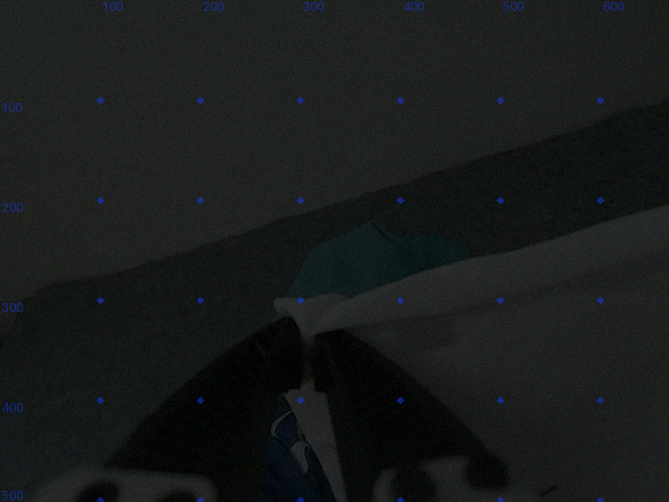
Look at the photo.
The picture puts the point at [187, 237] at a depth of 23.6 inches.
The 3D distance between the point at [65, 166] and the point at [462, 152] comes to 17.6 inches.
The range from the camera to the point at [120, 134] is 19.7 inches.
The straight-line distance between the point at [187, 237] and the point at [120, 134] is 5.9 inches.
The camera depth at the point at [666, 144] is 19.2 inches.
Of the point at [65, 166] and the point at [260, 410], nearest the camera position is the point at [260, 410].
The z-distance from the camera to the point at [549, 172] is 20.2 inches.
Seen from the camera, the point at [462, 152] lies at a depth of 21.9 inches.
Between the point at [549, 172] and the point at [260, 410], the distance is 19.6 inches.
